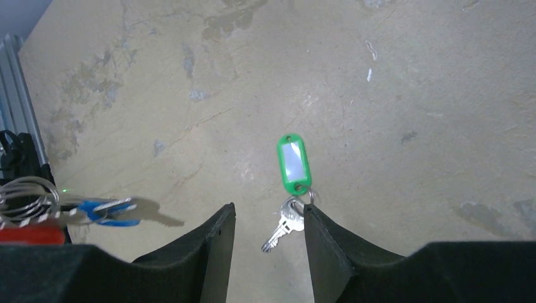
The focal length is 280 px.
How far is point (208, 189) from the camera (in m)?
0.251
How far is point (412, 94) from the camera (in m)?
0.186
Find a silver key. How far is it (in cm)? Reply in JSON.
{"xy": [291, 222], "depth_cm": 21.4}
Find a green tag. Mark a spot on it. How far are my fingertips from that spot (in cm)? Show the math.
Where the fingertips would meet: at (269, 203), depth ~ 14.8 cm
Green tag: at (292, 162), depth ~ 21.4 cm
Ahead = object depth - fingertip depth = 21.4 - 14.8 = 6.6 cm
Right of the fingertips ~ 1.7 cm
Down from the fingertips ~ -2.0 cm
Straight-line distance = sqrt(ahead**2 + right**2 + down**2) = sqrt(6.6**2 + 1.7**2 + (-2.0)**2) = 7.1 cm
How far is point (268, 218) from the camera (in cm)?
22.2
